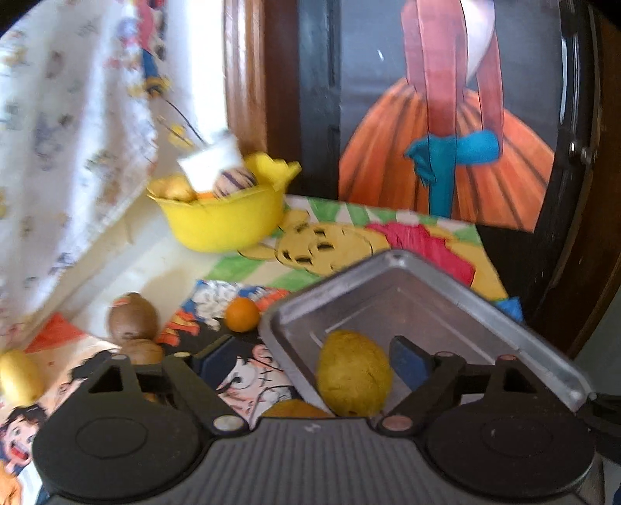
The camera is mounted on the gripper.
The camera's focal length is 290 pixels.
Which one is farther, camera-wise: the yellow bowl located at (225, 217) or the yellow-green fruit located at (353, 373)?
yellow bowl

Could you estimate how far the metal tray located at (427, 267) is from the camera (cm)? Number only.
31.2

Tell me the distance from the viewpoint to the point at (274, 412). Measure in cm. Number only.
15.8

Check if the point at (294, 256) is closer to camera than the point at (403, 222). Answer yes or no.
Yes.

